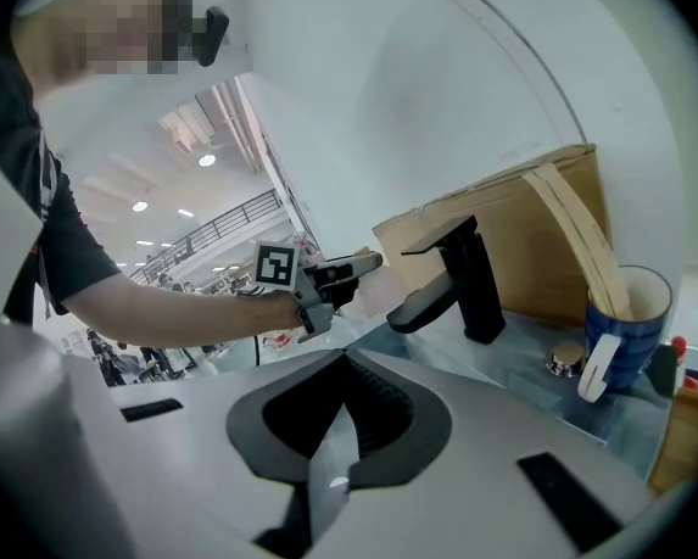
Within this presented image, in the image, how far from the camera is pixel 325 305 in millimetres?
291

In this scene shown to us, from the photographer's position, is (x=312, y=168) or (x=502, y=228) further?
(x=312, y=168)

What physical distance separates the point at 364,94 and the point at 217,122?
5839mm

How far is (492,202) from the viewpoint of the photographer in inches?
8.03

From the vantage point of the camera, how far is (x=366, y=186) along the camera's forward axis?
581 millimetres

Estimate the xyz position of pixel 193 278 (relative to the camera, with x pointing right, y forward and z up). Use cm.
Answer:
(-567.9, 555.7, -5.8)

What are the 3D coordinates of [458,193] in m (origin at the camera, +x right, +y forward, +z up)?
(0.177, 0.251, 0.137)

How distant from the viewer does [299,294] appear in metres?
0.261

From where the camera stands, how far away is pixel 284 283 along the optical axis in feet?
0.808

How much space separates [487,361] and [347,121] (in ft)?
2.181

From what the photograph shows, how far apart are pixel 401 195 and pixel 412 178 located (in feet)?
0.232

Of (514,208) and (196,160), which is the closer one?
(514,208)

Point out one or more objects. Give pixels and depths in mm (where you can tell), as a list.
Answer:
- blue cup (625,328)
- black faucet (467,279): 196 mm
- chrome knob (564,362)

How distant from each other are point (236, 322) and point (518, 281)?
16.89 inches

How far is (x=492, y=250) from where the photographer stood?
24.2 centimetres

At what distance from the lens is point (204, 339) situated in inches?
9.57

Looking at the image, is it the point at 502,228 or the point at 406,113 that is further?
the point at 406,113

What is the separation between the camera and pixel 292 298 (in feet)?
0.911
